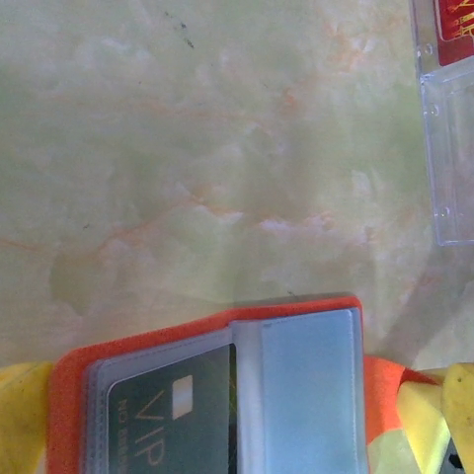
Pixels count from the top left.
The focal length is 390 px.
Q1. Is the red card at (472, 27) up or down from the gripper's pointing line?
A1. up

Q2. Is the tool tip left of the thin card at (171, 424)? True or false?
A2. false

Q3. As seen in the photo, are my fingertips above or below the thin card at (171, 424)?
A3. above

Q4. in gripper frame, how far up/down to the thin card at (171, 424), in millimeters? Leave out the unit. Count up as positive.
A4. -36

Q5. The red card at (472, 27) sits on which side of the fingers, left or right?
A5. right

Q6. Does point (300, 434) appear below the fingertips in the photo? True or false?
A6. true

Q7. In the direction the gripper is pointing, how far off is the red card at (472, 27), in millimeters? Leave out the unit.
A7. 186

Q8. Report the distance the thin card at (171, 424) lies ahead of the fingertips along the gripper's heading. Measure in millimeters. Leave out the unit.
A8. 7

